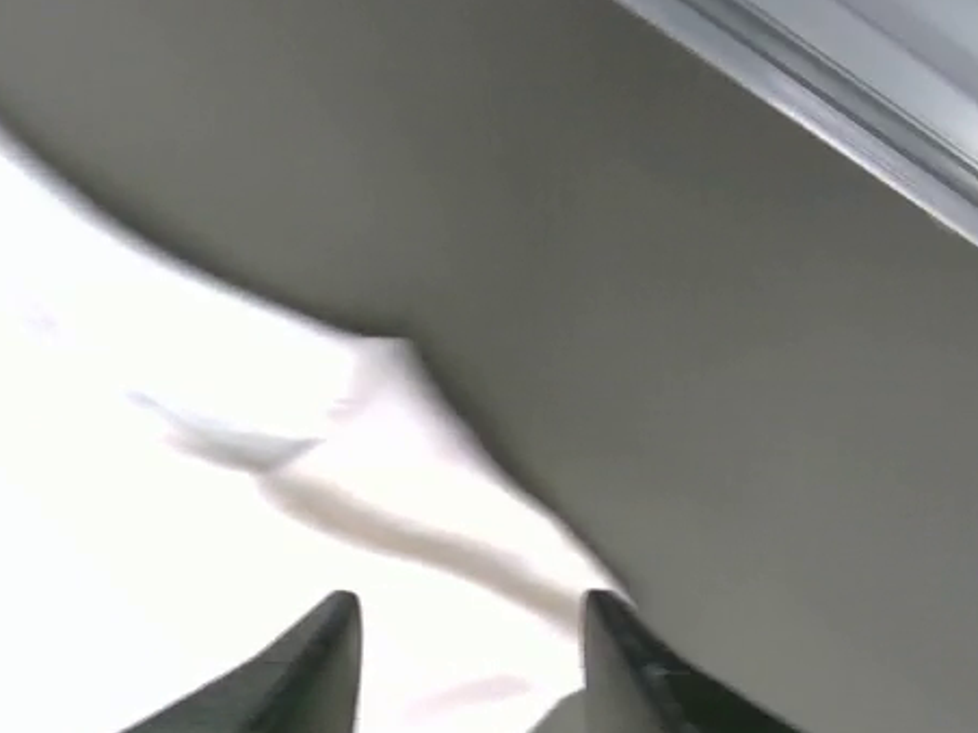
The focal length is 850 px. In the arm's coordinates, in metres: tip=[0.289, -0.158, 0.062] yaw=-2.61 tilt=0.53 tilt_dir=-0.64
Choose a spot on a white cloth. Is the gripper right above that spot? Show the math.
White cloth: pixel (61, 517)
Where the gripper would land: (527, 485)
Offset right in the image: about -0.126 m
Offset up in the image: about -0.020 m
Image right, in the arm's axes = (cos(yaw), sin(yaw)) = (cos(-2.61), sin(-2.61)) = (-0.862, -0.507)
Image up, in the arm's axes = (-sin(yaw), cos(yaw)) = (0.507, -0.862)
Move = offset right * image right + offset up * image up = -0.126 * (-0.862, -0.507) + (-0.020) * (0.507, -0.862) = (0.098, 0.081) m
Target = tip + move = (0.289, -0.158) + (0.098, 0.081) = (0.387, -0.077) m
Length of the move = sqrt(0.098^2 + 0.081^2) = 0.127 m
Lined up (within 0.02 m)? 0.127 >= 0.02, so no
